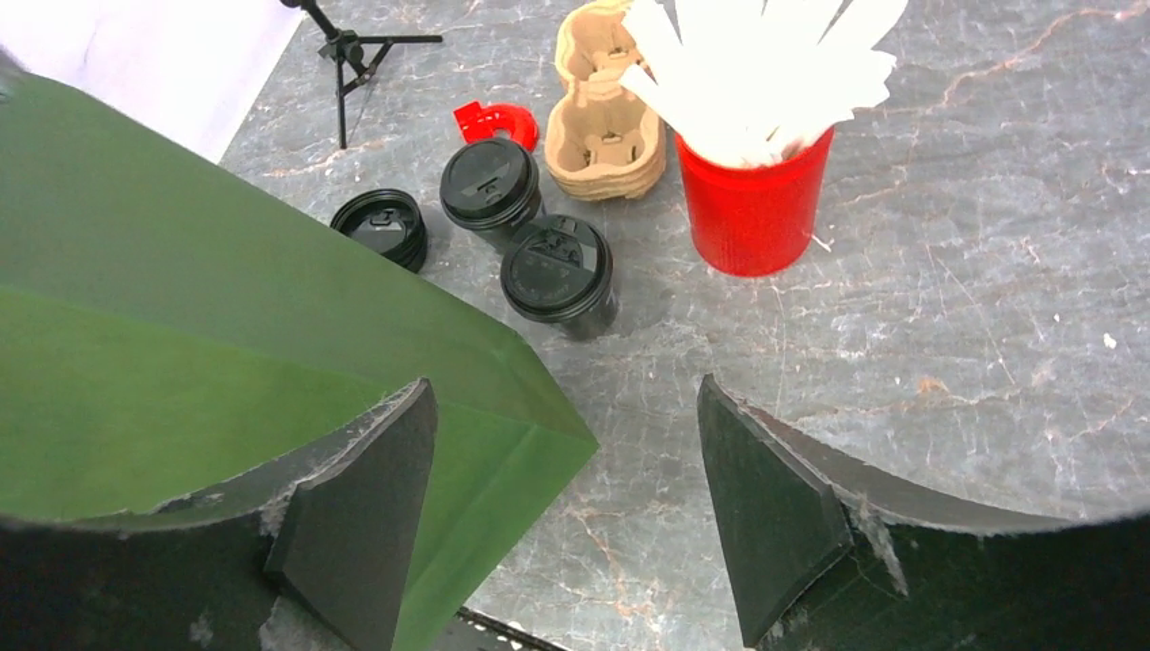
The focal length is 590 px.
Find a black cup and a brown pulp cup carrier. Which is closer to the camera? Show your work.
Black cup: at (556, 274), depth ≈ 44.6 cm
Brown pulp cup carrier: at (605, 143), depth ≈ 56.9 cm
Comparison: 44.6 < 56.9
Closer to the camera: black cup
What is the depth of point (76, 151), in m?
0.197
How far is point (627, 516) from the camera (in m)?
0.467
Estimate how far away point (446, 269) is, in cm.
60.5
